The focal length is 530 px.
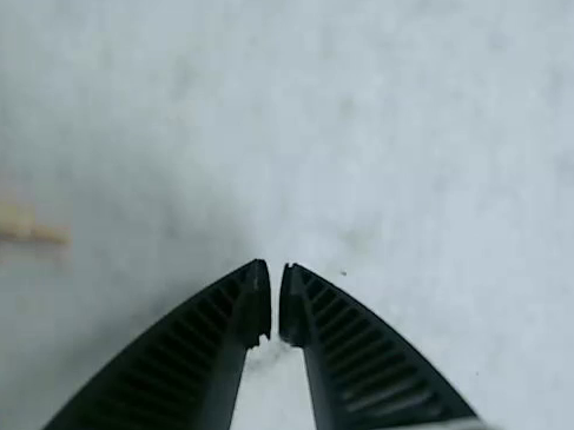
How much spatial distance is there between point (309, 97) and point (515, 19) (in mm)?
82

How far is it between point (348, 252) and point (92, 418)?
3.75 inches

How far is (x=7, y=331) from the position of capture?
0.140m

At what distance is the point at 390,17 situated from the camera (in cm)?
17.1

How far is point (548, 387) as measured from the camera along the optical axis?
18.6cm

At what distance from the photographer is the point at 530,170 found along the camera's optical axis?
0.185 m

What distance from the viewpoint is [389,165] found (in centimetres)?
17.0

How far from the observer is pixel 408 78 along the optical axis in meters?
0.172

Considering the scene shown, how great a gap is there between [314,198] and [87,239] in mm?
65

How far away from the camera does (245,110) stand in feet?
0.517

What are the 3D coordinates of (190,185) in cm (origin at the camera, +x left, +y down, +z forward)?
(2.7, -0.8, 15.3)

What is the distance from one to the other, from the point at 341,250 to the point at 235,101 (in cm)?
5.5

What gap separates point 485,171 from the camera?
179 mm

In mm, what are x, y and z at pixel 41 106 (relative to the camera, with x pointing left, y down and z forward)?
(64, -28, 143)

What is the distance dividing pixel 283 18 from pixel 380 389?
115 mm

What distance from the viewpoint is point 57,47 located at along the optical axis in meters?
0.144

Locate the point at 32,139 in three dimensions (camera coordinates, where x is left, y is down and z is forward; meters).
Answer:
(0.066, -0.020, 0.142)

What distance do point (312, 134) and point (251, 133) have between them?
0.019m
